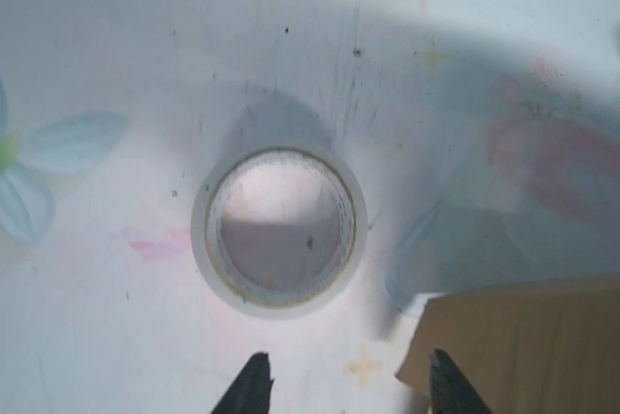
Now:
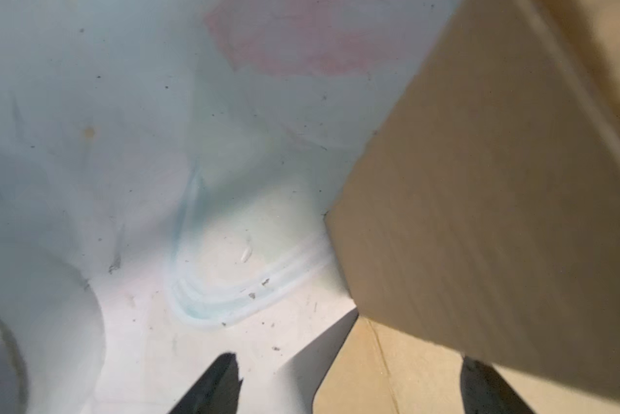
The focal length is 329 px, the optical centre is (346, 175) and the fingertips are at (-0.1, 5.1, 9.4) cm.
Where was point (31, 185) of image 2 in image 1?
[358, 155]
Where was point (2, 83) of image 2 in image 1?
[377, 96]
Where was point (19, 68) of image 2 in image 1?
[388, 93]
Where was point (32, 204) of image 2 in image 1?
[353, 164]
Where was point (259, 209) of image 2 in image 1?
[457, 255]
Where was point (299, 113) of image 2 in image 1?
[511, 214]
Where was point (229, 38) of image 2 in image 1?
[496, 144]
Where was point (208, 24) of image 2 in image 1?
[488, 130]
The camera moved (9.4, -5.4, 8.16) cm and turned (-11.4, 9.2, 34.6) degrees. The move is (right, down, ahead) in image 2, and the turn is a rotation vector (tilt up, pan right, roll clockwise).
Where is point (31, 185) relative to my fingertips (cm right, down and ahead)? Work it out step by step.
In image 1: (358, 155)
Lens distortion: small
Corrected for the turn = (358, 155) rotated by (11.4, -9.2, -34.6) degrees = (274, 103)
Shift in x = 274 - 31 = 243 px
Pixels from centre = 274 - 346 = -72 px
Depth = (focal length * move right - pixels from centre * move ahead) / shift = (329 * 9.4 - (-72) * 8.16) / 243 = (3092.6 - (-587.52)) / 243 = 3680.12 / 243 = 15.1 cm
Right of the camera ~ -14.5 cm
Down from the camera ~ 0.3 cm
Offset = (right, down, depth) - fingertips = (-14.5, 0.3, 15.1) - (-0.1, 5.1, 9.4) = (-14.4, -4.8, 5.7) cm
Between the fingers? no
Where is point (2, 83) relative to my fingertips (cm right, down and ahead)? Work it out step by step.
In image 1: (377, 96)
Lens distortion: small
Corrected for the turn = (377, 96) rotated by (11.4, -9.2, -34.6) degrees = (252, 37)
Shift in x = 252 - 2 = 250 px
Pixels from centre = 252 - 346 = -94 px
Depth = (focal length * move right - pixels from centre * move ahead) / shift = (329 * 9.4 - (-94) * 8.16) / 250 = (3092.6 - (-767.04)) / 250 = 3859.64 / 250 = 15.4 cm
Right of the camera ~ -16.1 cm
Down from the camera ~ -4.1 cm
Offset = (right, down, depth) - fingertips = (-16.1, -4.1, 15.4) - (-0.1, 5.1, 9.4) = (-16.0, -9.2, 6.0) cm
Between the fingers? no
